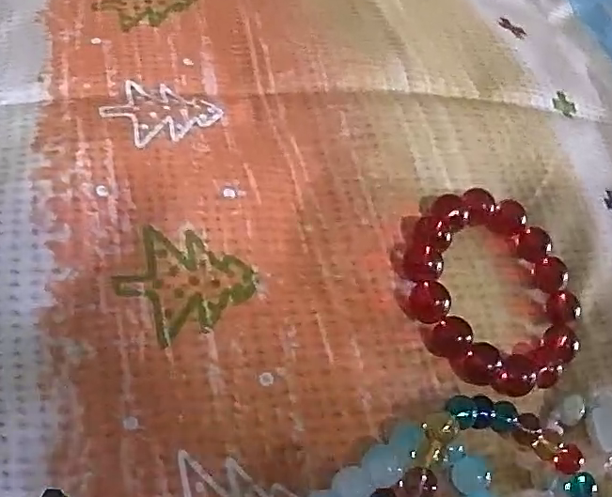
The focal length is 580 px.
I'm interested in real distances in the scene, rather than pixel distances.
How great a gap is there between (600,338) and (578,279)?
2.4 centimetres

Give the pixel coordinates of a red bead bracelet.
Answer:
(489, 295)

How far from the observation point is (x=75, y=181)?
0.169 meters

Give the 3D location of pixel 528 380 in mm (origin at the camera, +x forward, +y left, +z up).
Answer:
(174, -73, -39)

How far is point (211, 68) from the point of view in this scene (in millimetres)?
214

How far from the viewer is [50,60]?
0.198 meters

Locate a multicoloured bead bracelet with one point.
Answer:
(516, 491)

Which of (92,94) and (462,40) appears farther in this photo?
(462,40)

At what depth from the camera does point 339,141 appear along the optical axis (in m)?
0.209

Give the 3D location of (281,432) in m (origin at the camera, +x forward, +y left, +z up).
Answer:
(0.146, 0.006, -0.048)

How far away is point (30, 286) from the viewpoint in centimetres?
14.6

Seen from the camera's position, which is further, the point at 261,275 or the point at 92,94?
the point at 92,94

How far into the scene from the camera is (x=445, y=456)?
0.152 meters

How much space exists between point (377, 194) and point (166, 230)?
0.074 m

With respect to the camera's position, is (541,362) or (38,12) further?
(38,12)

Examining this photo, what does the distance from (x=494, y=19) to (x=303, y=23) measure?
120mm

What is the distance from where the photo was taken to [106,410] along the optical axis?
13.5 cm

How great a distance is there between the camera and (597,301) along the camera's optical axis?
7.97 inches

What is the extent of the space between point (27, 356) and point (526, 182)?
0.193m
